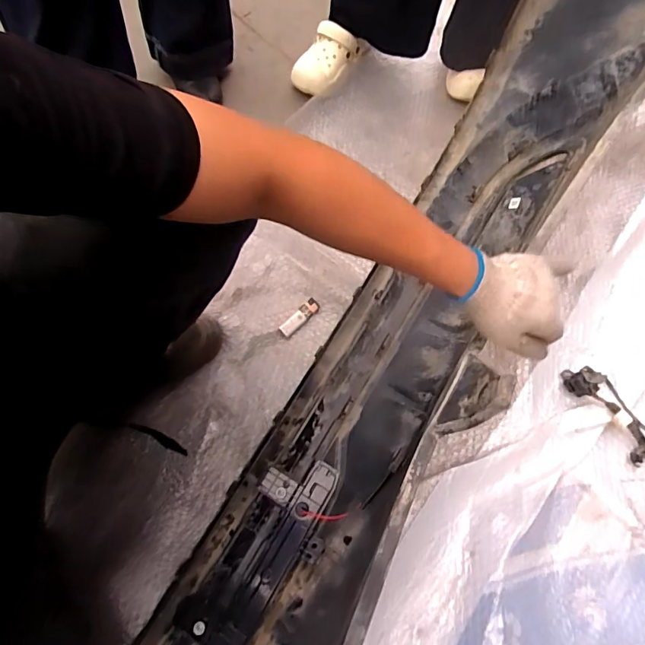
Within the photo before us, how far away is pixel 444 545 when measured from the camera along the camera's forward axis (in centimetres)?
60.8

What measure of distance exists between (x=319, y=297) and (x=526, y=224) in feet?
1.132

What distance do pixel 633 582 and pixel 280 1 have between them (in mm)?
1423

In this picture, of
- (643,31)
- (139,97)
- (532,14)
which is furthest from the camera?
(532,14)

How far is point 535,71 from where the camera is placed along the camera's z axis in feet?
2.251

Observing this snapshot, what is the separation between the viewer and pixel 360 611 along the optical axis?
15.23 inches

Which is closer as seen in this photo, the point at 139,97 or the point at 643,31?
the point at 139,97

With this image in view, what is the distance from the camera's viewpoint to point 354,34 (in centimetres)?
91.6

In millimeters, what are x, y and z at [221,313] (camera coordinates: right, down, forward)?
(-168, -15, 735)

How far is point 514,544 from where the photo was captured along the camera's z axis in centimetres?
58.3

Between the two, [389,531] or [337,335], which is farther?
[337,335]

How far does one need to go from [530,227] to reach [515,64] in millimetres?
266

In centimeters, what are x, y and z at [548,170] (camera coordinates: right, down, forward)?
(35.4, -23.8, 69.2)

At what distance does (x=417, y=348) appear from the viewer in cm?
68.5

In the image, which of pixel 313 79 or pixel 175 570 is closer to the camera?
pixel 175 570

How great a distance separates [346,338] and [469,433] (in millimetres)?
238

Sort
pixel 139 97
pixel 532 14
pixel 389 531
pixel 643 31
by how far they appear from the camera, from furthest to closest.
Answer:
1. pixel 532 14
2. pixel 643 31
3. pixel 389 531
4. pixel 139 97

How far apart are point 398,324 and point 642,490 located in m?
0.420

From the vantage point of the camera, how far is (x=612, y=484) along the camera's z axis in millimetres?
637

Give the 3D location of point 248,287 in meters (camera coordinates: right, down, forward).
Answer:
(-0.126, -0.060, 0.750)

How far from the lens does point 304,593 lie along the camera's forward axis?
565mm

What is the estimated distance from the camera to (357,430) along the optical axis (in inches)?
26.16

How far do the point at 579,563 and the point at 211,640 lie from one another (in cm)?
49.4
